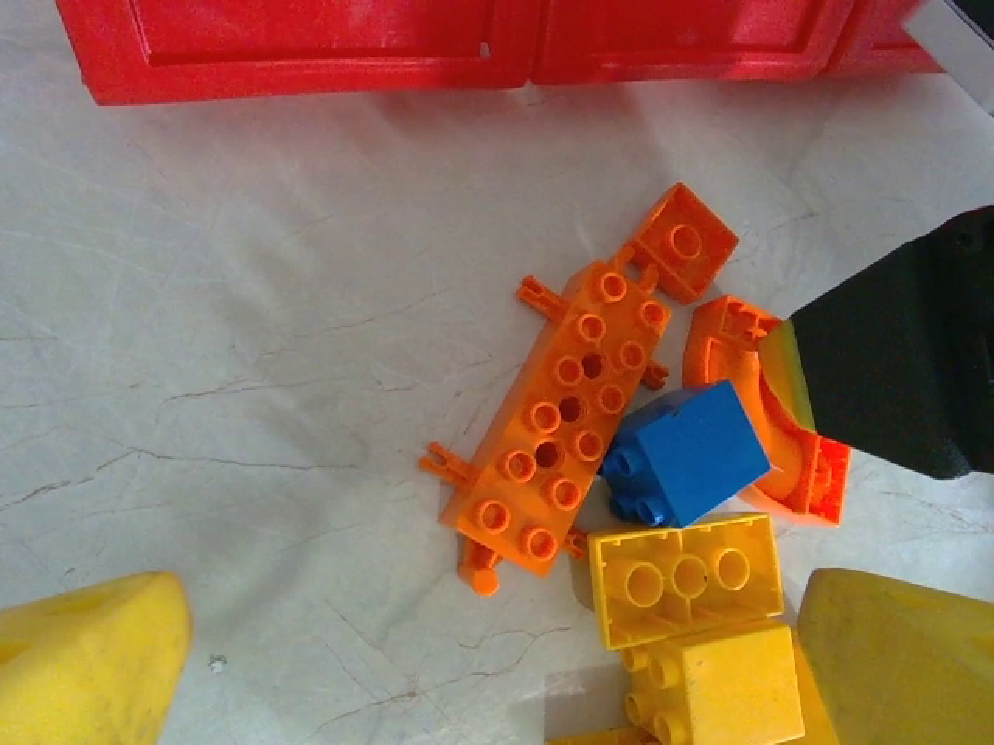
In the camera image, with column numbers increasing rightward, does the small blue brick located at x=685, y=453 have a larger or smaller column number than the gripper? larger
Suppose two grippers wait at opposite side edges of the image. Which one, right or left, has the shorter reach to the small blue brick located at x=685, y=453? right
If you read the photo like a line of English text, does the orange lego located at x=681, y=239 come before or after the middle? after
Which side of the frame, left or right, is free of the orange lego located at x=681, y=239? left
